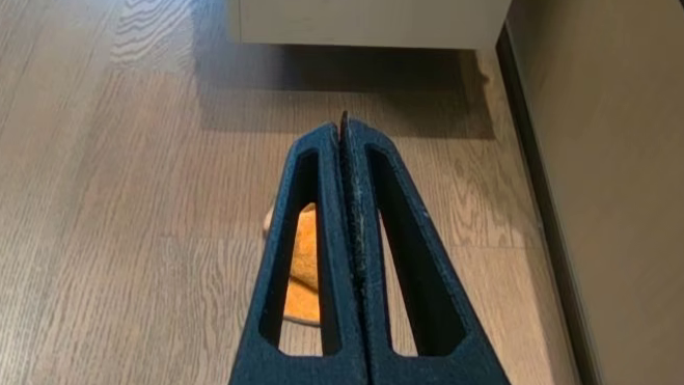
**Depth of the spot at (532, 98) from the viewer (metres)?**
0.955 metres

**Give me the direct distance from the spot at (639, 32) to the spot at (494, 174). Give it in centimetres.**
32.6 centimetres

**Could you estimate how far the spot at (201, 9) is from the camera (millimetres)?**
1125 millimetres

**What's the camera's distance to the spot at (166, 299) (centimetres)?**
80.3 centimetres

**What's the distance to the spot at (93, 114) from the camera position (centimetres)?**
96.5 centimetres

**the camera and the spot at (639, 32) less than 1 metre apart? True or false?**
true

